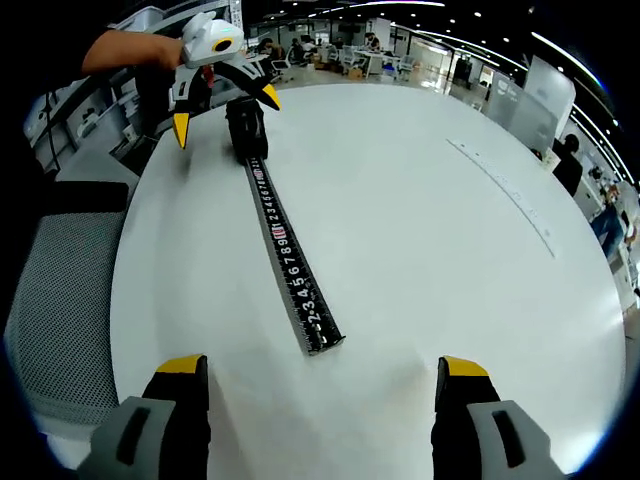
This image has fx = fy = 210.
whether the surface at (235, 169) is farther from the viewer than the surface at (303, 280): yep
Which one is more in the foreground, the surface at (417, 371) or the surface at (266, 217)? the surface at (417, 371)
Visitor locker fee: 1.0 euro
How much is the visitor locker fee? 1.0 euro
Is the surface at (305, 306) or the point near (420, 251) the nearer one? the surface at (305, 306)
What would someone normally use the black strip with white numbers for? Measuring lengths
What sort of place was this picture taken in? It was taken in a large, open office with desks, chairs and people in the background.
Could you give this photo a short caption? Robot grippers at a white table
